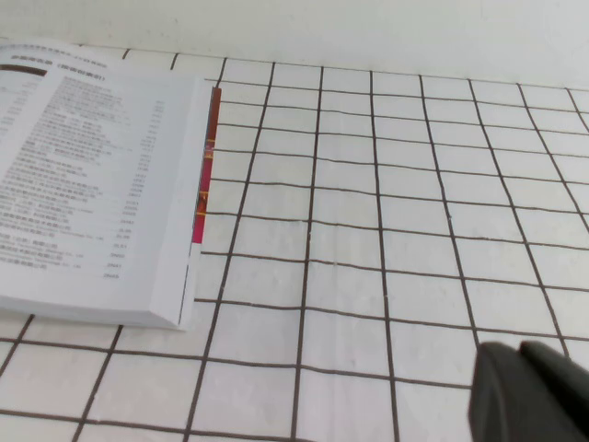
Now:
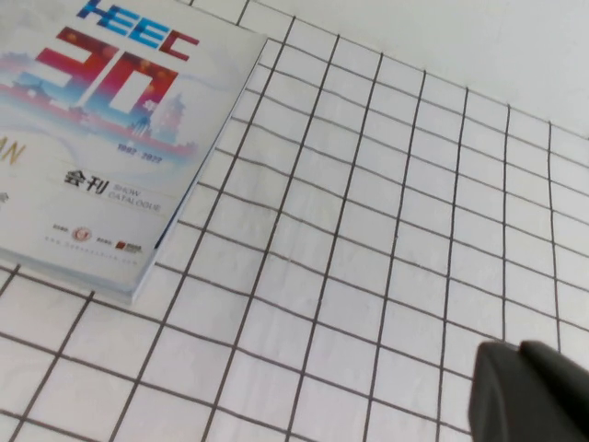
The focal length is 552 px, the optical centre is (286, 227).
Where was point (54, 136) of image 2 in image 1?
[46, 201]
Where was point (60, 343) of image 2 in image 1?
[83, 407]
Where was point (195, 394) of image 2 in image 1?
[264, 431]
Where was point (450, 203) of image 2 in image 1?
[496, 175]
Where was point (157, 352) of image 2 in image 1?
[205, 391]
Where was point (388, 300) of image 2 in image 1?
[466, 280]
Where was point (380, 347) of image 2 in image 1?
[477, 331]
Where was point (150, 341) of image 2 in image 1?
[193, 381]
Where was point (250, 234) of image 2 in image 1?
[283, 248]
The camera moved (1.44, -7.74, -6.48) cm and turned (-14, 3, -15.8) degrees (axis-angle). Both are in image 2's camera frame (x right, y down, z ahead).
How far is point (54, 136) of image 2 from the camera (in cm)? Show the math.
Match in image 1: (46, 201)
Lens distortion: small
With the camera's turn undone = (46, 201) rotated by (14, -3, 15.8) degrees = (33, -15)
Parallax in y = -15 - 136 = -151 px
Pixels from centre = -15 - 227 = -242 px
Depth = (focal length * move down - pixels from centre * move ahead) / parallax = (552 * (-7.74) - (-242) * (-6.48)) / (-151) = (-4272.48 - 1568.16) / (-151) = -5840.64 / (-151) = 38.7 cm
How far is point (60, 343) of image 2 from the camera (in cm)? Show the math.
Match in image 1: (83, 407)
Lens distortion: small
With the camera's turn undone = (83, 407) rotated by (14, -3, 15.8) degrees = (35, 206)
Parallax in y = 206 - 343 = -137 px
Pixels from centre = 206 - 227 = -21 px
Depth = (focal length * move down - pixels from centre * move ahead) / parallax = (552 * (-7.74) - (-21) * (-6.48)) / (-137) = (-4272.48 - 136.08) / (-137) = -4408.56 / (-137) = 32.2 cm
